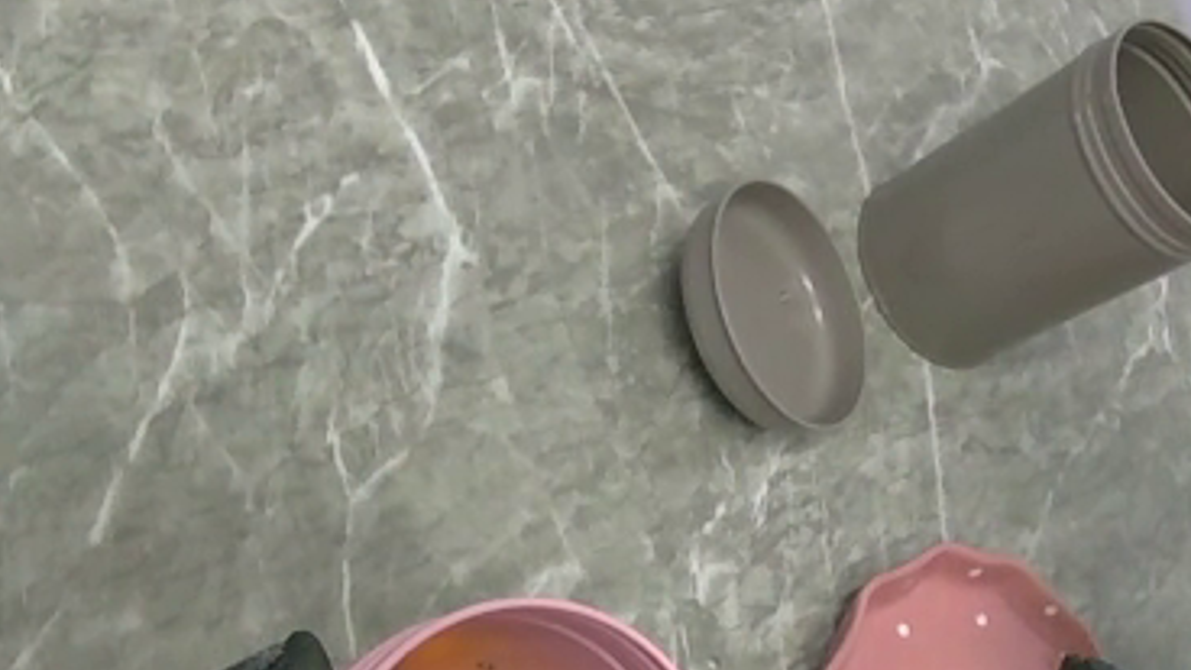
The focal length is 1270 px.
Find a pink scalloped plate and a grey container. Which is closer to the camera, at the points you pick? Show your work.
Pink scalloped plate: at (946, 658), depth ~ 57.6 cm
Grey container: at (1111, 173), depth ~ 51.3 cm
Compare the depths: 51.3 < 57.6
Closer: grey container
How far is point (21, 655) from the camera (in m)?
0.365
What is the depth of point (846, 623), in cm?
53.7
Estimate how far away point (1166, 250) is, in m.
0.531
